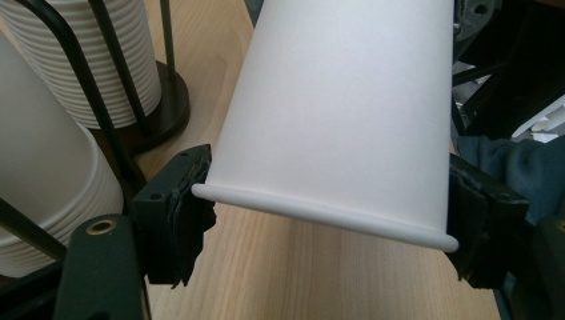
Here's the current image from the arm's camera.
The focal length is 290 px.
Input: From the camera's viewpoint, is the spot at x=496, y=176 closer in than the cup at x=347, y=120? Write 1 for yes and 0 for no.
Output: 0
Input: From the camera's viewpoint, is the spot at x=433, y=94 closer in than the spot at x=543, y=56? Write 1 for yes and 0 for no.
Output: 1
Input: From the camera's viewpoint, is the spot at x=407, y=100 closer in than the spot at x=227, y=27? Write 1 for yes and 0 for no.
Output: 1
Input: How far back from the lens is the spot at x=167, y=100?
Output: The camera is 24.5 cm from the spot at x=167, y=100.
Input: what depth is the spot at x=561, y=196 at
Output: The depth is 25.3 cm.
